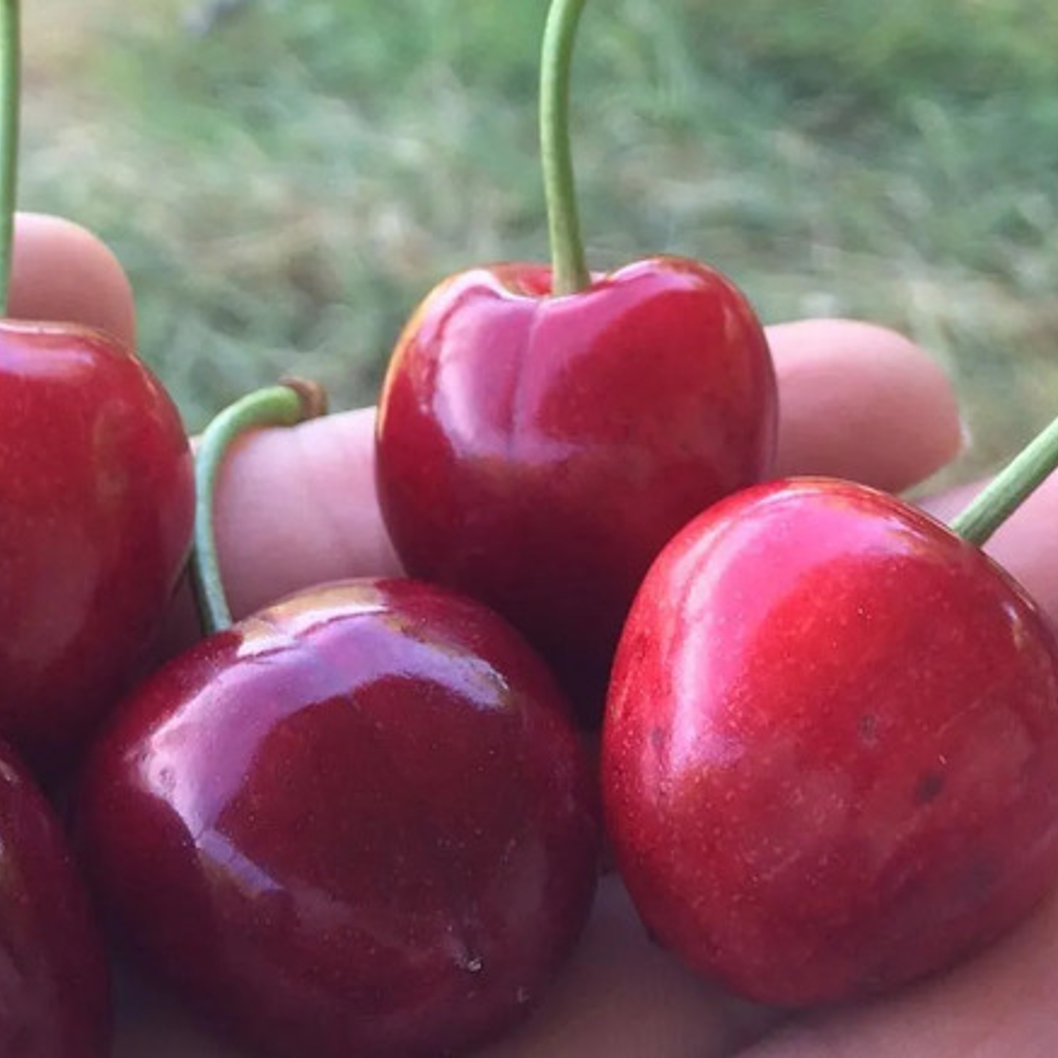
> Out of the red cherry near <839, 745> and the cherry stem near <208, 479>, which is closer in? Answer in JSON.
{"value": "red cherry"}
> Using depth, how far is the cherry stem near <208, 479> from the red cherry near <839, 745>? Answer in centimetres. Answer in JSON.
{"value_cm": 4.7}
